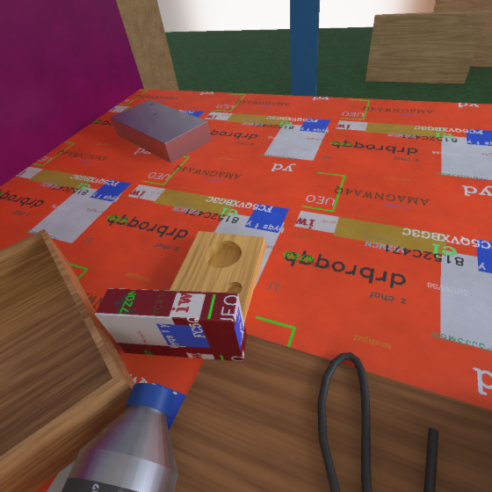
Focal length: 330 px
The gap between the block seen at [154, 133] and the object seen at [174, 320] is 28.1 cm.
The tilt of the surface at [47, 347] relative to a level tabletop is 0°.
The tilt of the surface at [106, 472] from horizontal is 6°.
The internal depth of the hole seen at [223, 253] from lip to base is 1.3 cm.
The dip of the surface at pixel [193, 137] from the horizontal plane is 90°.
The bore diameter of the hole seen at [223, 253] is 3.7 cm.
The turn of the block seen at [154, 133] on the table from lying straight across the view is 45°.
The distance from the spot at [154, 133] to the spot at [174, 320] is 36.2 cm.
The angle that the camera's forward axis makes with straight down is 45°.
